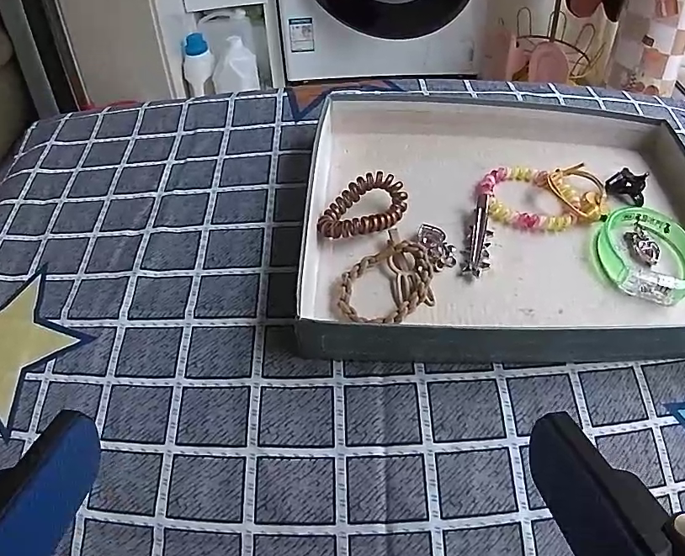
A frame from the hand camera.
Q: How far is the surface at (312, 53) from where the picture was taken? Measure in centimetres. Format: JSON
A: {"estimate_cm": 139.8}
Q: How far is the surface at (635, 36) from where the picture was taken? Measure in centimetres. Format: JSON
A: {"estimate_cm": 90.8}
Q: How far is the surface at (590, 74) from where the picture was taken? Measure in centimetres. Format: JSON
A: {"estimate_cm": 134.3}
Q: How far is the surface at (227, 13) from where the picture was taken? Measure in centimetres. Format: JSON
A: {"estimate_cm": 130.6}
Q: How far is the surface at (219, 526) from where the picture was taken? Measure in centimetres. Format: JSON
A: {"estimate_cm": 21.8}
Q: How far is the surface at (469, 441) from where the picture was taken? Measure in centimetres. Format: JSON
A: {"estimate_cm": 24.3}
